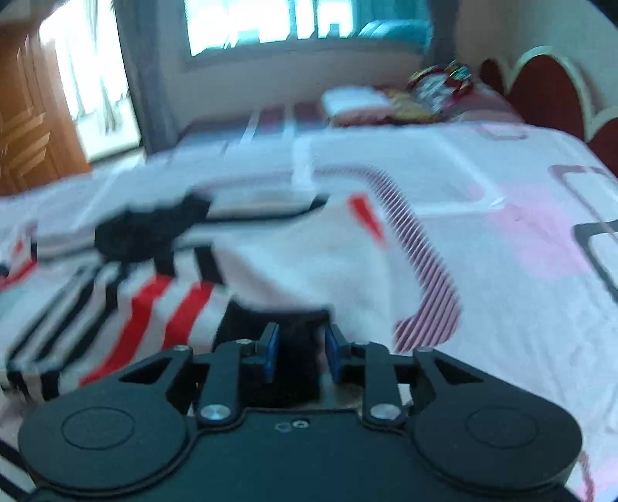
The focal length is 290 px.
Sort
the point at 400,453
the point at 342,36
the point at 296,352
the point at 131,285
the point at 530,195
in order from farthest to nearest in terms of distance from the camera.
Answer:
the point at 342,36 > the point at 530,195 > the point at 131,285 > the point at 296,352 > the point at 400,453

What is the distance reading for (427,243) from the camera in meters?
0.25

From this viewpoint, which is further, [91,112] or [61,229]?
[91,112]

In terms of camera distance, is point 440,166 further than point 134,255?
Yes

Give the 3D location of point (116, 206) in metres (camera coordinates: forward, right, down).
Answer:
(0.341, -0.269, -0.081)

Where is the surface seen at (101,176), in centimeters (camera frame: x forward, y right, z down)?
(43.3, -39.2, -16.7)

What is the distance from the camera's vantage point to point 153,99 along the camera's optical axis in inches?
54.58

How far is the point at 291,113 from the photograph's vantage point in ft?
4.96

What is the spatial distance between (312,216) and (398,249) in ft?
0.28

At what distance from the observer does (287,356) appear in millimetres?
143

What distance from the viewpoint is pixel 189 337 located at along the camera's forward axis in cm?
18.1

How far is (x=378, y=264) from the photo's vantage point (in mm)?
215

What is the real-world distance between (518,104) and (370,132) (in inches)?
59.96

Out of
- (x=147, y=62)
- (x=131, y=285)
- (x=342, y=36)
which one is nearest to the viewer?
(x=131, y=285)

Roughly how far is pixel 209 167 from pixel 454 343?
0.38 meters

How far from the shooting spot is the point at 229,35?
1.43m

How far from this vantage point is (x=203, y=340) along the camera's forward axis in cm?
18.0

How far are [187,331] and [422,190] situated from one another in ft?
0.94

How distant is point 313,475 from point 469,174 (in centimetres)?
40.1

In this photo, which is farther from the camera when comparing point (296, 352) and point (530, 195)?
point (530, 195)

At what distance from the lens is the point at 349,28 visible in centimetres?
219.4

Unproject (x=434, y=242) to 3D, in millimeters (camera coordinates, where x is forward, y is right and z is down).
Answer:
(247, 121, -19)

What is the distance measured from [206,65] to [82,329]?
1827 mm
